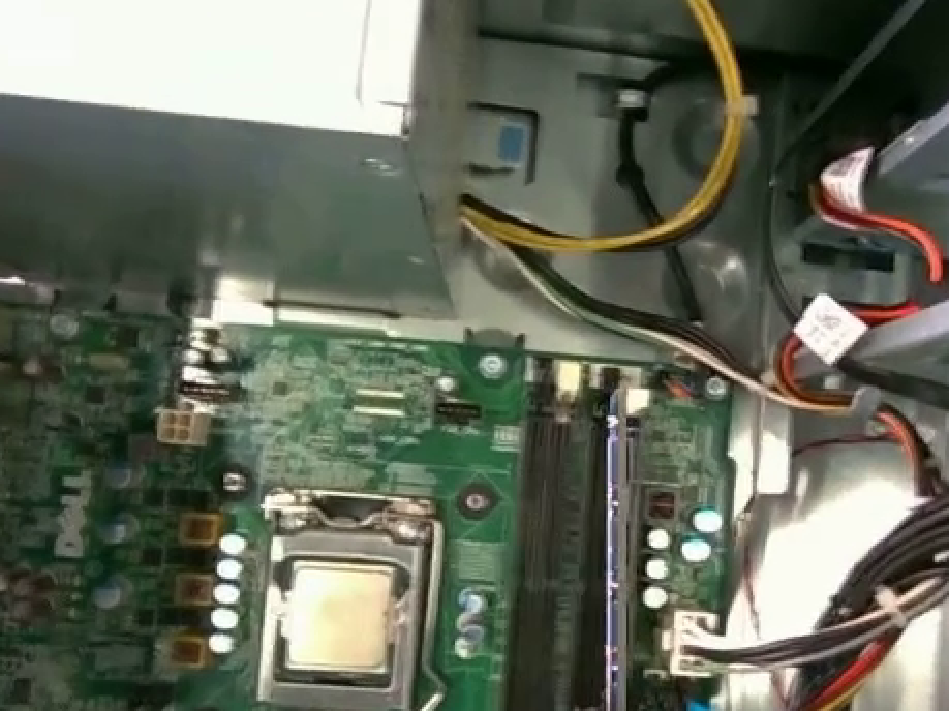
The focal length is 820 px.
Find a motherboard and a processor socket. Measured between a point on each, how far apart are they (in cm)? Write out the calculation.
Motherboard: at (261, 588), depth ≈ 24.9 cm
Processor socket: at (352, 557), depth ≈ 25.0 cm
Offset across the image ≈ 2.9 cm
Depth offset = 25.0 - 24.9 = 0.1 cm
Total distance = √(offset across the image² + depth offset²) = √(2.9² + 0.1²) = 2.9 cm
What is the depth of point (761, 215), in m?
0.284
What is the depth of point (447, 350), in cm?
26.2
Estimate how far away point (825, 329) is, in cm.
19.9
